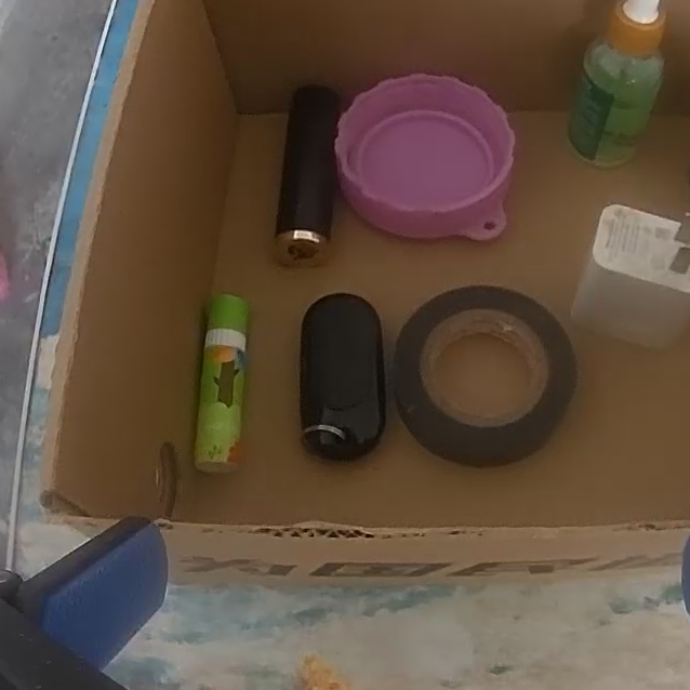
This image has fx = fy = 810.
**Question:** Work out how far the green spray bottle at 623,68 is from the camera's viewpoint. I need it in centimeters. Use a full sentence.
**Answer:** The camera is separated from the green spray bottle at 623,68 by 28.2 centimeters.

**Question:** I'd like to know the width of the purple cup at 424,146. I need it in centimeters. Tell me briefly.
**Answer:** Edge to edge, the purple cup at 424,146 spans 6.7 centimeters.

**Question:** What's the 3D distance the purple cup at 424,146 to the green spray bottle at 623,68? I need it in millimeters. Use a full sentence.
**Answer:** The 3D distance between the purple cup at 424,146 and the green spray bottle at 623,68 comes to 84 millimeters.

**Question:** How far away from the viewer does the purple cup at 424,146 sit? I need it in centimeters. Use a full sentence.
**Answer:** From the viewpoint of this photo, the purple cup at 424,146 is 31.5 centimeters away.

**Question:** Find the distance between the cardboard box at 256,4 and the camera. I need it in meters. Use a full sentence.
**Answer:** The camera is separated from the cardboard box at 256,4 by 0.282 meters.

